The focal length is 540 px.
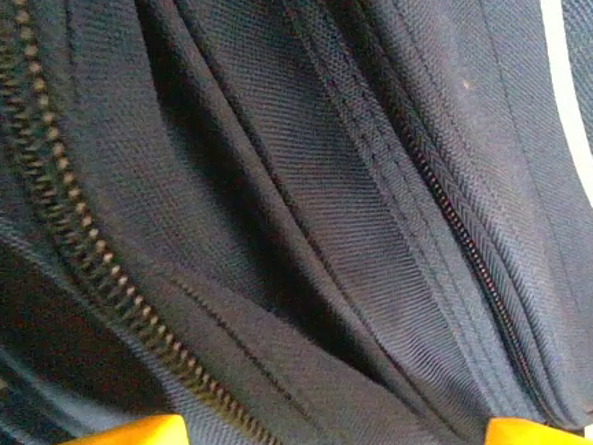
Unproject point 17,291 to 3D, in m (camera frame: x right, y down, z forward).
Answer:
(-0.042, 0.010, 0.083)

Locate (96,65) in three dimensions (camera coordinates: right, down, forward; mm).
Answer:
(-26, -20, 73)

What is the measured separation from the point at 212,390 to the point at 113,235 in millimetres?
30

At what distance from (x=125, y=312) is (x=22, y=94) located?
31mm

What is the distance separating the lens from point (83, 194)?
72mm

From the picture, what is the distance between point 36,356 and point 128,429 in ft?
0.07

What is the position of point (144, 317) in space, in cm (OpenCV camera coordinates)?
(-2.2, 1.4, 7.9)

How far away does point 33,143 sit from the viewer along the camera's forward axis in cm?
6.8

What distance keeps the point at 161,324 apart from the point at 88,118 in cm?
3.1

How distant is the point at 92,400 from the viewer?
9.5 centimetres

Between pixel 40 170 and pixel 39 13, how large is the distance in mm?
18

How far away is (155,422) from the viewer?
0.09 metres

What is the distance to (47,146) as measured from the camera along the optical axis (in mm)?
68

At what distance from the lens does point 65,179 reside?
2.78 inches

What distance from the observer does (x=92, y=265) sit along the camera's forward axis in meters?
0.07

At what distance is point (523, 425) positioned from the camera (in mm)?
83

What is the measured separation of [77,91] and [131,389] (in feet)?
0.17

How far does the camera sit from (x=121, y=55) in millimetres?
77
